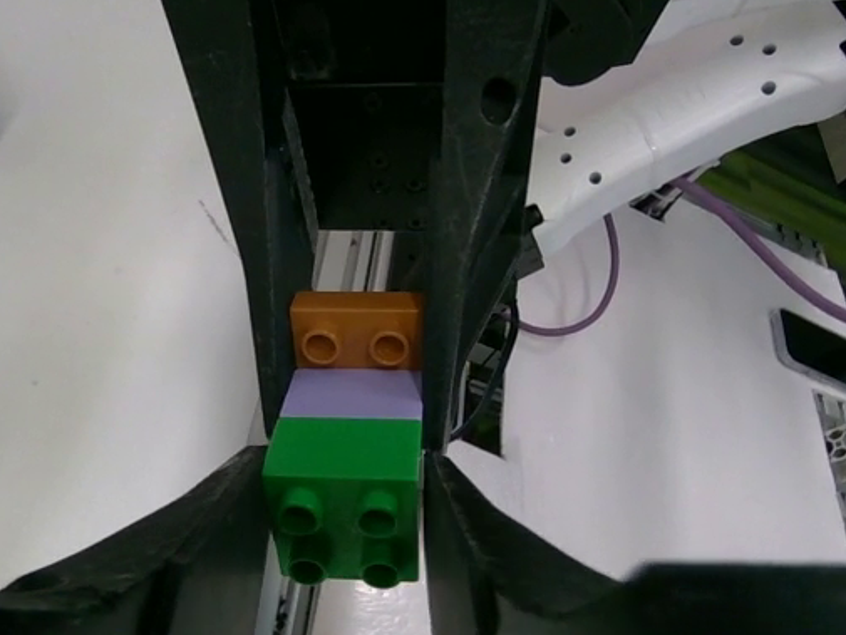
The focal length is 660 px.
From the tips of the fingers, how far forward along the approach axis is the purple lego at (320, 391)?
0.016 m.
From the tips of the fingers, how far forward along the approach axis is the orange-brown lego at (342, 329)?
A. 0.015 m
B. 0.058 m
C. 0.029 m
C
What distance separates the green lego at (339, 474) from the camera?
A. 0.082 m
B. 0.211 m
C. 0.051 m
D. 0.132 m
D
